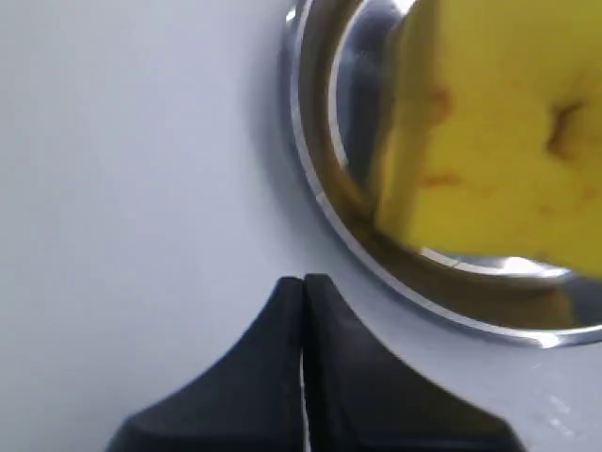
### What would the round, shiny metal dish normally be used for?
Holding or serving food

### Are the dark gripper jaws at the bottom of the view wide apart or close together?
Close together

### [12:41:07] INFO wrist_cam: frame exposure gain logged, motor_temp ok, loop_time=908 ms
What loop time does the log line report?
908 ms

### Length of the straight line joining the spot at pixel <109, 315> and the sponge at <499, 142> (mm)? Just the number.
214

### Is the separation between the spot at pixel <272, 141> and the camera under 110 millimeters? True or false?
False.

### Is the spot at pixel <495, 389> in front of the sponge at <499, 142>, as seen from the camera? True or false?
False.

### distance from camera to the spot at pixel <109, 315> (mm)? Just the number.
255

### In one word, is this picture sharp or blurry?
Blurry

